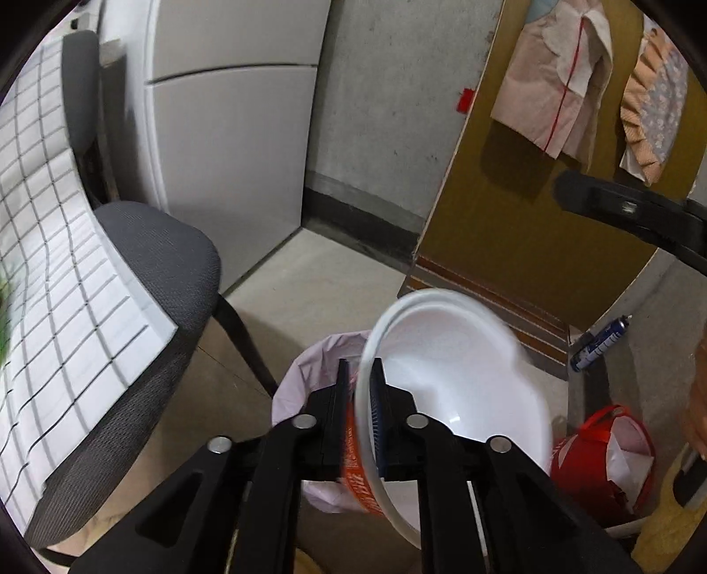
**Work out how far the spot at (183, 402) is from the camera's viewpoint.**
The distance from the camera to the spot at (183, 402) is 53.4 cm.

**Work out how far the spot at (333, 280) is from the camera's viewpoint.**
The distance from the camera to the spot at (333, 280) is 87.1 cm.

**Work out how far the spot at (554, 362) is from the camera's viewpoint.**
The distance from the camera to the spot at (554, 362) is 79.7 cm.

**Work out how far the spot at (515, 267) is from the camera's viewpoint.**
The distance from the camera to the spot at (515, 267) is 76.9 cm.

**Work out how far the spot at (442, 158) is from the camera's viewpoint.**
The distance from the camera to the spot at (442, 158) is 69.8 cm.

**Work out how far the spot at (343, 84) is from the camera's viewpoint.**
The distance from the camera to the spot at (343, 84) is 64.1 cm.

